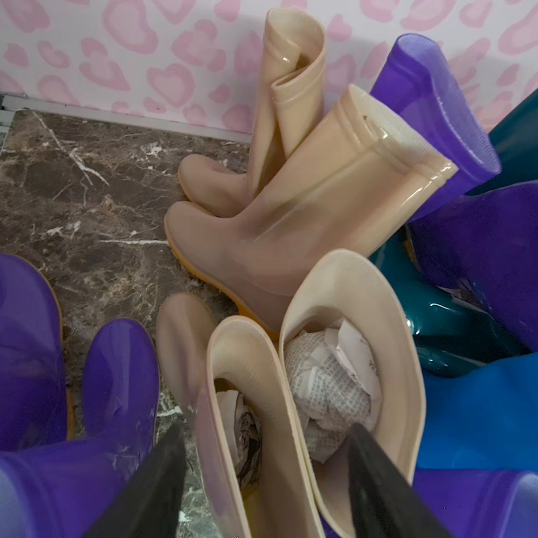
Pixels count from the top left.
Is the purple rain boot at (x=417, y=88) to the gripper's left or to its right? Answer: right
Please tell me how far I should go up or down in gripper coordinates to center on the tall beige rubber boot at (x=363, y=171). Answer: up: 1.4 inches
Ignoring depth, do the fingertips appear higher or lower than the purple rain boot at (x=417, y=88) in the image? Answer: lower
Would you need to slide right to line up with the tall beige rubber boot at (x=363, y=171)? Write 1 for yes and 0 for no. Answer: 1
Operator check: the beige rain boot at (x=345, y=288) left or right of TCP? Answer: right
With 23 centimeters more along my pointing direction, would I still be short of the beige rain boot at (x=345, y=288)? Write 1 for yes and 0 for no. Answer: 0
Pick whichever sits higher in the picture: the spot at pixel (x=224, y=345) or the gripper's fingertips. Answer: the spot at pixel (x=224, y=345)
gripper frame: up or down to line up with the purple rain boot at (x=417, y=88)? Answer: up
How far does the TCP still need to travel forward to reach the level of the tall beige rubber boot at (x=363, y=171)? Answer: 9.0 inches
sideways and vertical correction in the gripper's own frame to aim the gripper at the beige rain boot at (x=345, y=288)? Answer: right: 2.3 inches, down: 0.9 inches
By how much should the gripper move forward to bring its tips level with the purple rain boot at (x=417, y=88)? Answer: 10.9 inches
